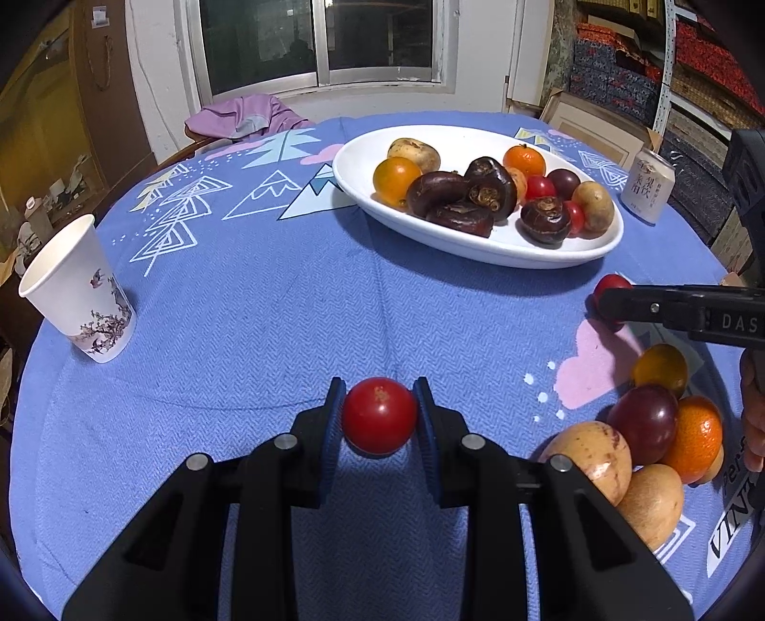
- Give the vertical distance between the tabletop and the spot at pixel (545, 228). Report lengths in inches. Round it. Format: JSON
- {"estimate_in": 1}
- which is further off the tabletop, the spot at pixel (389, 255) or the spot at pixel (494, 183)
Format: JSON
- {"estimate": "spot at pixel (494, 183)"}
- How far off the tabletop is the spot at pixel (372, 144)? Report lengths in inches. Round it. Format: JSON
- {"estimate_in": 1}
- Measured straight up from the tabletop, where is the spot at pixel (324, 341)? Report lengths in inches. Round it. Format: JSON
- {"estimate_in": 0}
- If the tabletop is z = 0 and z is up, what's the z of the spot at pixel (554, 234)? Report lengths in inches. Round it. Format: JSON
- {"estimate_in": 1}
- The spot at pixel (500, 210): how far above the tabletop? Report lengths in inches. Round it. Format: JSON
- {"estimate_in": 1}
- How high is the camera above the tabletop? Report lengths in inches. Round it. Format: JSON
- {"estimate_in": 5}
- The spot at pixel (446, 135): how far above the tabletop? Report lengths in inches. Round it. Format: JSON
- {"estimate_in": 1}
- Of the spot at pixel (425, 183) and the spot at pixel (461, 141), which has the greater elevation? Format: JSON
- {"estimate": "spot at pixel (425, 183)"}
